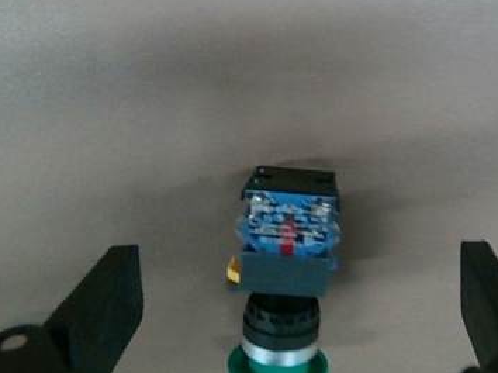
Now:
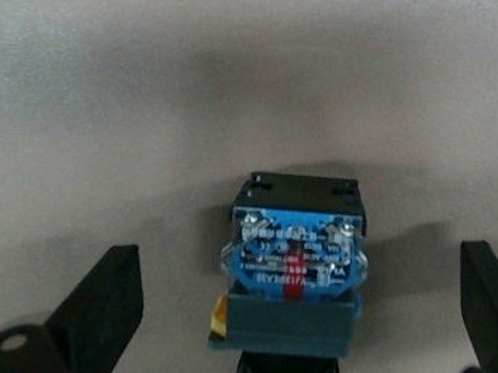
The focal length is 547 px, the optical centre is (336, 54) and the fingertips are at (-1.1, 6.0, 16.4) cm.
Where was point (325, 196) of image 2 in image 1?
[310, 183]
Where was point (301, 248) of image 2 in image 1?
[292, 219]
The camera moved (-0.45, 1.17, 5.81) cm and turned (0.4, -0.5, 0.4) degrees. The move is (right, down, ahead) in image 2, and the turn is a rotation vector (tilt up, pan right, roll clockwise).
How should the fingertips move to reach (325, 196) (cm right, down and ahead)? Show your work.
Same point in image 1: (310, 183)
Lens distortion: small
Without the rotation = (310, 183) rotated by (-0.4, 0.5, -0.4) degrees = (316, 187)
Shift in x = 316 - 325 = -9 px, too small to triangulate
Depth by eye ~ 14.8 cm
Right of the camera = (x - centre x) * depth / focal length = (325 - 336) * 14.8 / 547 = -0.3 cm
Down from the camera = (y - centre y) * depth / focal length = (196 - 54) * 14.8 / 547 = 3.8 cm
From the fingertips = (right, down, depth) - fingertips = (-0.3, 3.8, 14.8) - (-1.1, 6.0, 16.4) = (0.8, -2.2, -1.6) cm
If I closed now, would that point be between the fingertips? no
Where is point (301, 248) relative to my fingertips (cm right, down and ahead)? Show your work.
Same point in image 1: (292, 219)
Lens distortion: small
Without the rotation = (292, 219) rotated by (-0.4, 0.5, -0.4) degrees = (298, 223)
Shift in y = 223 - 248 = -25 px
Pixels from centre = 223 - 54 = 169 px
Depth = (focal length * move down - pixels from centre * move ahead) / shift = (547 * 1.17 - 169 * 5.81) / (-25) = (639.99 - 981.89) / (-25) = -341.9 / (-25) = 13.7 cm
Right of the camera = (x - centre x) * depth / focal length = (301 - 336) * 13.7 / 547 = -0.9 cm
Down from the camera = (y - centre y) * depth / focal length = (248 - 54) * 13.7 / 547 = 4.9 cm
From the fingertips = (right, down, depth) - fingertips = (-0.9, 4.9, 13.7) - (-1.1, 6.0, 16.4) = (0.2, -1.1, -2.7) cm
If I closed now, would that point be between the fingertips? maybe
